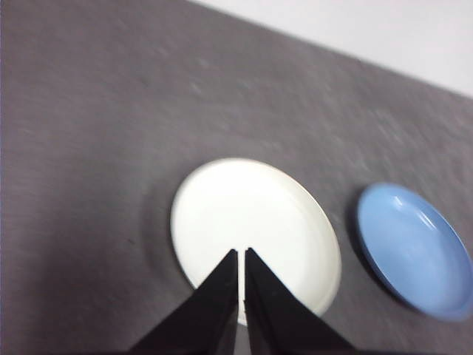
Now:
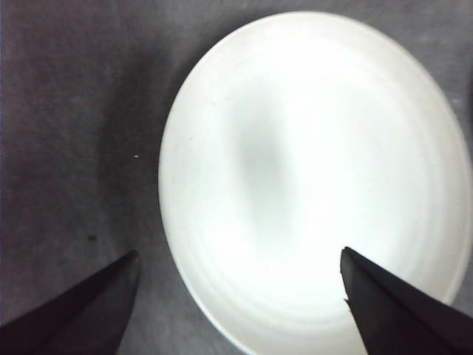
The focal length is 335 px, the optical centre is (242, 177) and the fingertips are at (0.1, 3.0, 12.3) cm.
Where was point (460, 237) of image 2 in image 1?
[332, 276]
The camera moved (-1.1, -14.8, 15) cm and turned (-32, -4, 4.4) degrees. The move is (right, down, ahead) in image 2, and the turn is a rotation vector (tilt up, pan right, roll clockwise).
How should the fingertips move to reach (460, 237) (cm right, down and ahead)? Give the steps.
Same point in image 1: (332, 276)
Lens distortion: small
With the camera's turn undone = (332, 276) rotated by (32, 4, -4.4) degrees = (358, 76)
Parallax in y = 76 - 237 = -161 px
Pixels from centre = 76 - 177 = -101 px
Depth = (focal length × move down - pixels from centre × move ahead) / parallax = (335 × (-14.8) - (-101) × 15) / (-161) = (-4958 - (-1515)) / (-161) = -3443 / (-161) = 21.4 cm
Right of the camera = (x - centre x) × depth / focal length = (460 - 242) × 21.4 / 335 = 13.9 cm
Down from the camera = (y - centre y) × depth / focal length = (237 - 177) × 21.4 / 335 = 3.8 cm
Offset = (right, down, depth) - fingertips = (13.9, 3.8, 21.4) - (0.1, 3.0, 12.3) = (13.8, 0.8, 9.1) cm
Would the fingertips close on that exact spot? no
